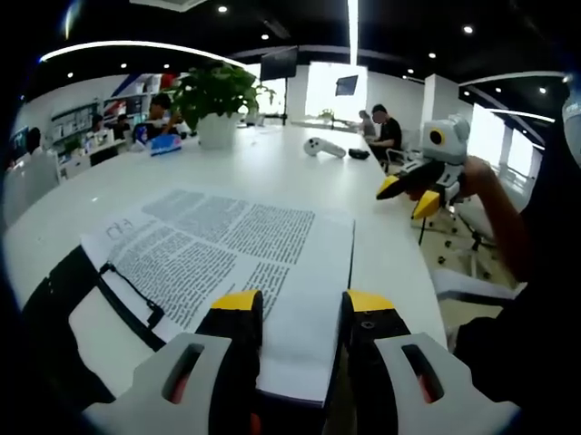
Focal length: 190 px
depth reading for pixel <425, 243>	148.5 centimeters
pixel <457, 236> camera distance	156.9 centimeters
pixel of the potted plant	<216, 98>
